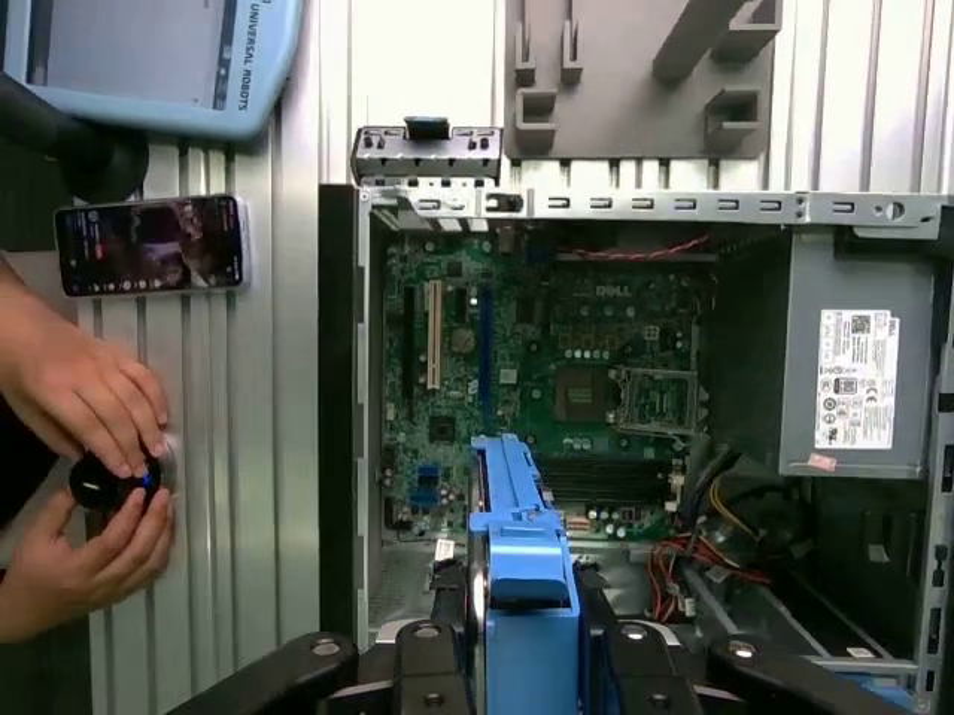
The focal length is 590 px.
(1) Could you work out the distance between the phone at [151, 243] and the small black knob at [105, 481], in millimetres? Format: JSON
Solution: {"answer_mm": 197}
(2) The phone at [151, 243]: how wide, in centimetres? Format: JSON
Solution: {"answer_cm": 7.6}
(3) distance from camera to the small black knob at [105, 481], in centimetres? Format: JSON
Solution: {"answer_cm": 46.7}
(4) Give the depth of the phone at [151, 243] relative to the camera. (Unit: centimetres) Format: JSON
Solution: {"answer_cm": 48.7}
